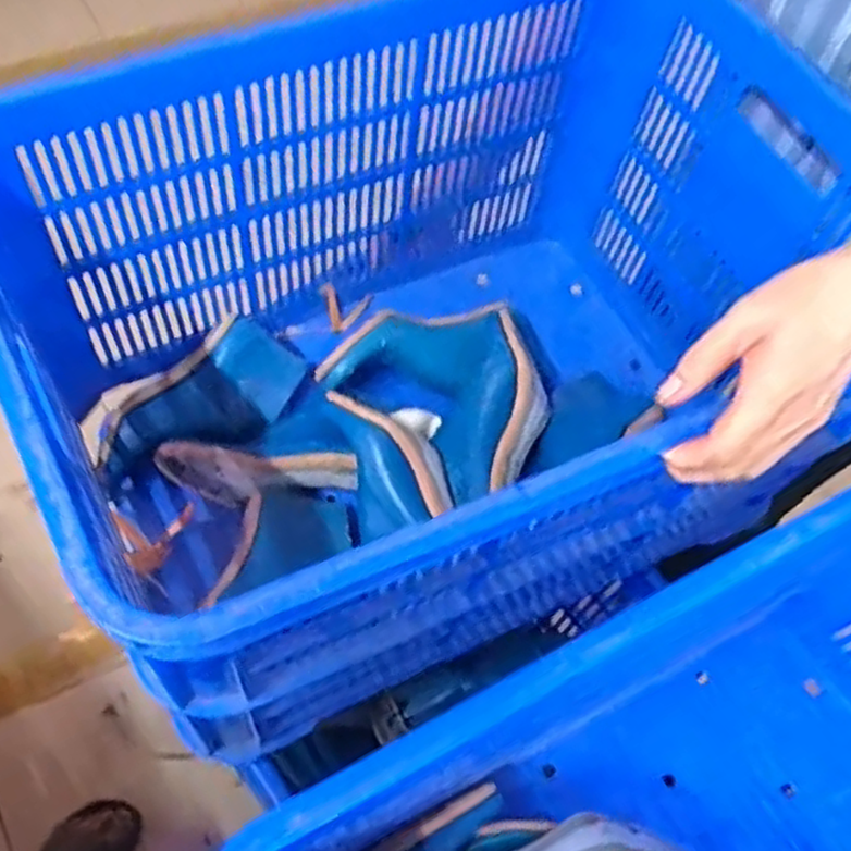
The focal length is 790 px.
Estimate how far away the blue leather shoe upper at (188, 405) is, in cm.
76.3
